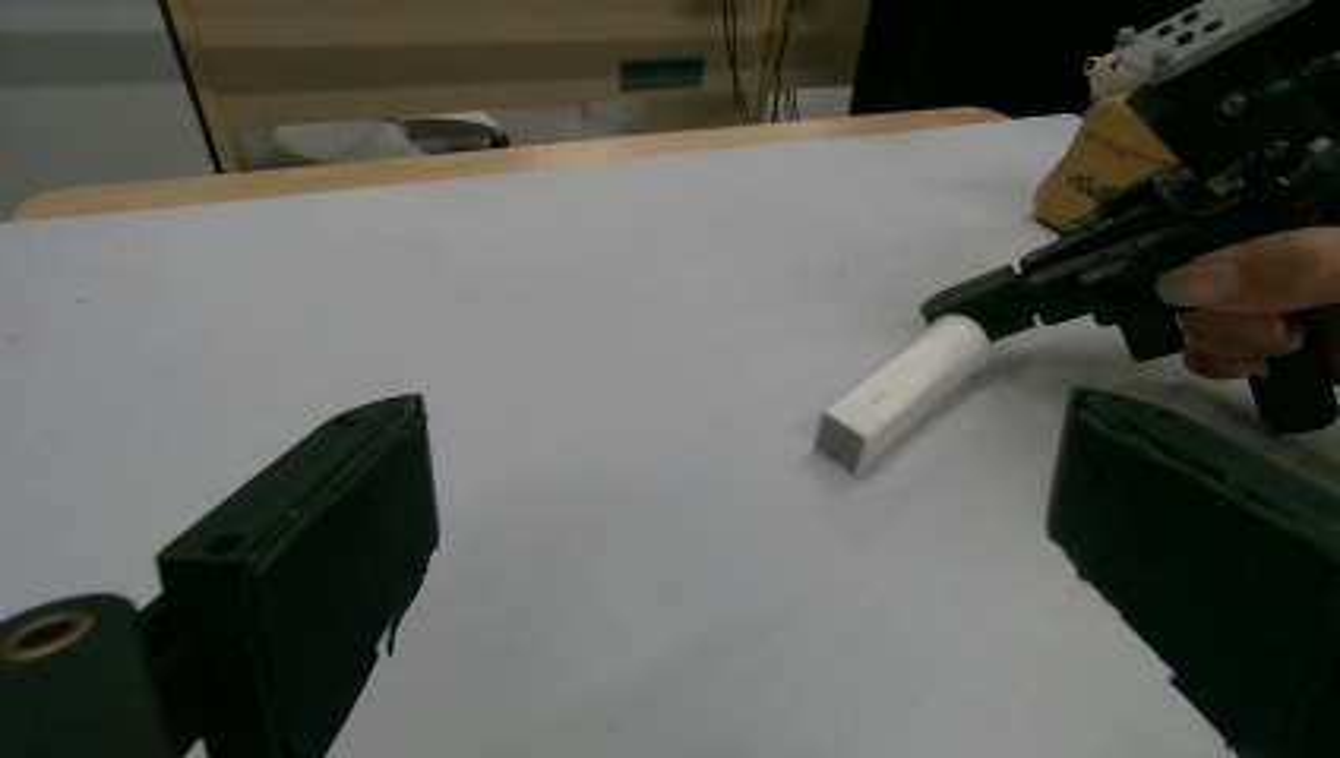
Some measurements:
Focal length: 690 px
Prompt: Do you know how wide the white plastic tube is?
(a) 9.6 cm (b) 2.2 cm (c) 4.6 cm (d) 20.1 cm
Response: b

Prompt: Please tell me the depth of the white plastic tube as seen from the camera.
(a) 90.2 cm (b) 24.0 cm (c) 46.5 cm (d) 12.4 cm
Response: b

